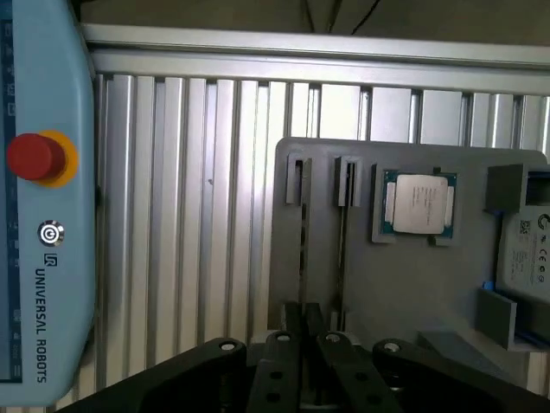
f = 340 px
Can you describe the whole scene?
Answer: A grey plate with holders for computer parts, including a processor, sits on a ribbed metal surface. A light blue Universal Robots panel is on the left, and the dark fingers of a gripper reach in from the bottom.
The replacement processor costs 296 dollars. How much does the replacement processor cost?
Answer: 296 dollars
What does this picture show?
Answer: It shows a robot gripper above a grey fixture holding computer parts, with a Universal Robots control panel to the left.
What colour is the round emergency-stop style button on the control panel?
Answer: Red
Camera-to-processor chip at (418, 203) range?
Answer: ~24.3 cm
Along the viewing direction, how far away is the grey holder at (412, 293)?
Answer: ~25.9 cm
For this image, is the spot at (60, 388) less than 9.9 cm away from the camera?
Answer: no
